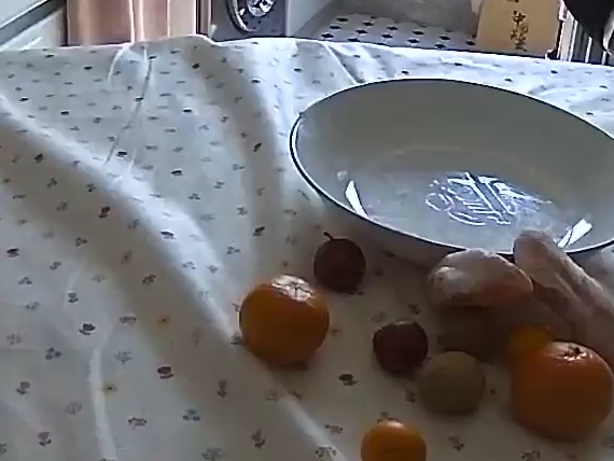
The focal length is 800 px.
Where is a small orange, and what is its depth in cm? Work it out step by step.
Pixel: (283, 317)
Endpoints: (249, 293), (318, 348)
Size in pixels = √((318 − 249)² + (348 − 293)²) = 88 px
Real size ≈ 3.8 cm
Depth = focal length × real size / size in pixels = 800 × 3.8 / 88 = 34.5 cm
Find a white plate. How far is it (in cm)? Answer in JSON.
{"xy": [433, 166], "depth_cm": 50.0}
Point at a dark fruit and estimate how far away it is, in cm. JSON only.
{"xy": [403, 341], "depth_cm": 35.1}
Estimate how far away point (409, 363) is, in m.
0.35
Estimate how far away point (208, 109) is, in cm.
54.9
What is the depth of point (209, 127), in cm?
52.5
